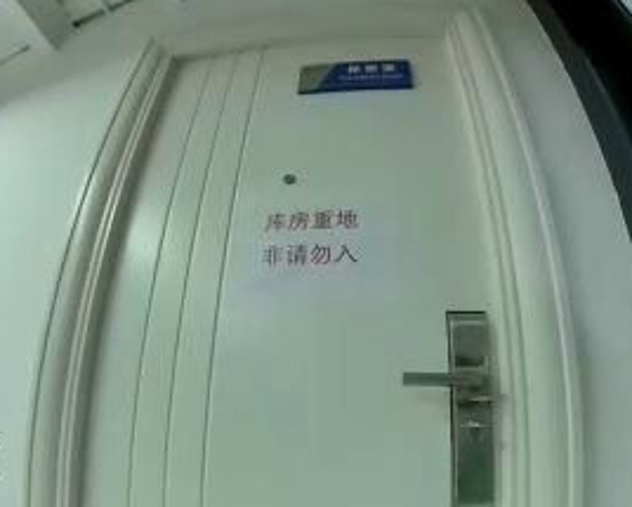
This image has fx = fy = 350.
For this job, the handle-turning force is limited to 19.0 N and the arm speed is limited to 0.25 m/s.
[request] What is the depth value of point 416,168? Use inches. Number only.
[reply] 30.2
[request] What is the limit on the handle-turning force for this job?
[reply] The handle-turning force is limited to 19.0 N.
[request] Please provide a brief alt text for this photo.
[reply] A closed pale door with a metal lever handle, a blue sign and a printed Chinese notice, seen from below.
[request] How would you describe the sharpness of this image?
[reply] Somewhat soft and slightly blurry.
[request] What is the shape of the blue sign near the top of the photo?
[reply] The blue sign is rectangular.
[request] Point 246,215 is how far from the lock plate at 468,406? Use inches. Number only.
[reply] 22.7
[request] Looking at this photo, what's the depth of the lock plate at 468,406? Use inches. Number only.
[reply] 20.1
